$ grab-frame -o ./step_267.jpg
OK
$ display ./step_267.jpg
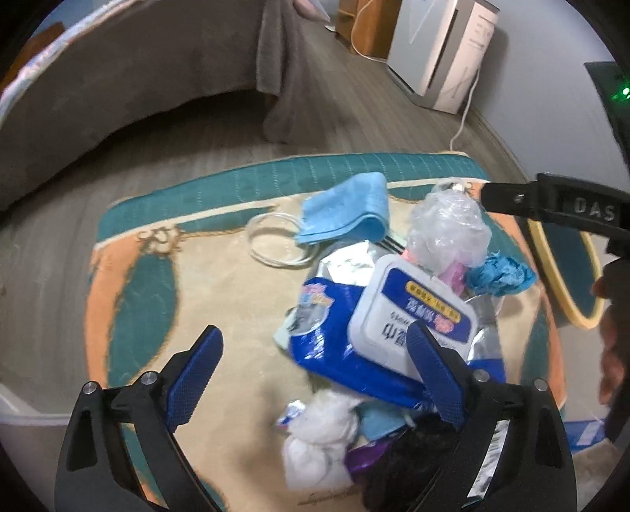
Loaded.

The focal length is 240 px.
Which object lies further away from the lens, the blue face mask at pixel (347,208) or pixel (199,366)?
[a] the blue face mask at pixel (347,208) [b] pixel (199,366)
[a]
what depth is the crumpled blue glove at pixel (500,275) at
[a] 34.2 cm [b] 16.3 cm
[b]
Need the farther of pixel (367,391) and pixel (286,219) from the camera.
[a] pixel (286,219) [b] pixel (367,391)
[a]
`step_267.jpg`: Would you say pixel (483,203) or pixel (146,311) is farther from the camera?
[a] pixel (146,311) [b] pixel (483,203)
[a]
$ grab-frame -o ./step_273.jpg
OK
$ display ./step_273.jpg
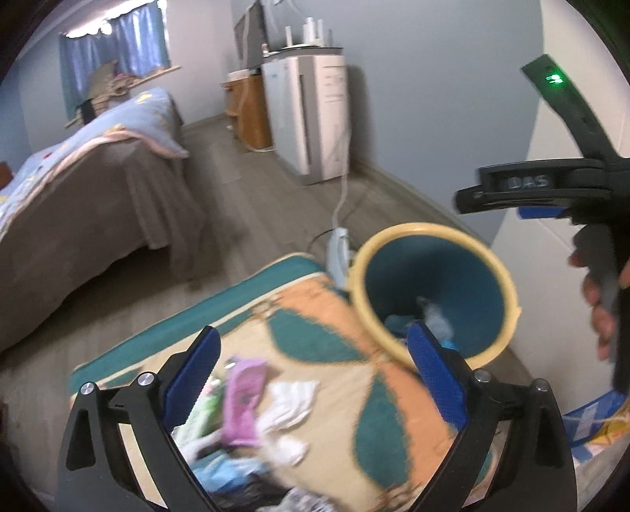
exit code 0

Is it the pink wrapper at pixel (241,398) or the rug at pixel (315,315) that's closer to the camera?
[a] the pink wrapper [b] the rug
[a]
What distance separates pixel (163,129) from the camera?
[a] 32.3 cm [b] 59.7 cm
[b]
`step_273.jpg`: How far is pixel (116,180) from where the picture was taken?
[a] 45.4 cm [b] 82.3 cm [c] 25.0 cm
[a]
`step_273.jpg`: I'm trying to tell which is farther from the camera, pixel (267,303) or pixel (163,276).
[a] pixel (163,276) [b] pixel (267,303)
[a]
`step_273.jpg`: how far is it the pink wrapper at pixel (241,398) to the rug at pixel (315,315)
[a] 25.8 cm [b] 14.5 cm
[b]
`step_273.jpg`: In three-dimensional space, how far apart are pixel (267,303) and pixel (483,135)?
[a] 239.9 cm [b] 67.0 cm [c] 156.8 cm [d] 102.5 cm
[b]
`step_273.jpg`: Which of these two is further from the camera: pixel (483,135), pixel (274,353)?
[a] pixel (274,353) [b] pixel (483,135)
[b]
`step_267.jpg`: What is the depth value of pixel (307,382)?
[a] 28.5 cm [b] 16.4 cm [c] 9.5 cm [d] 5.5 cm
[b]
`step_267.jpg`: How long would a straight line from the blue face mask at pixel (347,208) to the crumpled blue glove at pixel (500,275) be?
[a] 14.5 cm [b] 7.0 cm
[a]
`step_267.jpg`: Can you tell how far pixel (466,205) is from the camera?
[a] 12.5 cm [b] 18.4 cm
[b]
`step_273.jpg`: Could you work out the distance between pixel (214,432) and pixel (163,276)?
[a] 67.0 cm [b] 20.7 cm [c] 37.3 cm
[a]
